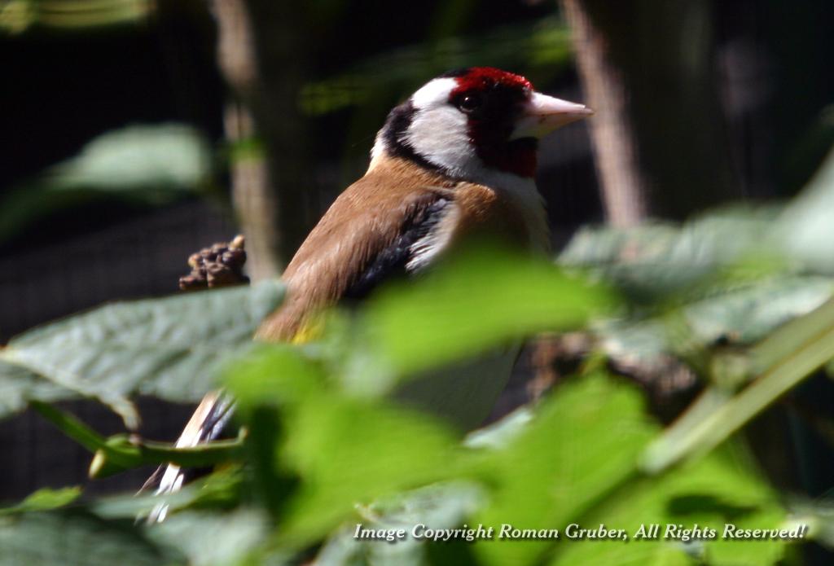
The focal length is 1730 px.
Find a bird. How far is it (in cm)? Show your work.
Pixel: (419, 223)
Edges: (163, 517), (529, 83)
Span in the image = √((529 - 163)² + (517 - 83)²) = 568 px
True span ≈ 11.8 cm
Distance = focal length · true span / span in the image = 1730 · 11.8 / 568 = 35.9 cm
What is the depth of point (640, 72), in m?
0.33
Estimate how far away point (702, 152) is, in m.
0.32
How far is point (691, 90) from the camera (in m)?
0.33
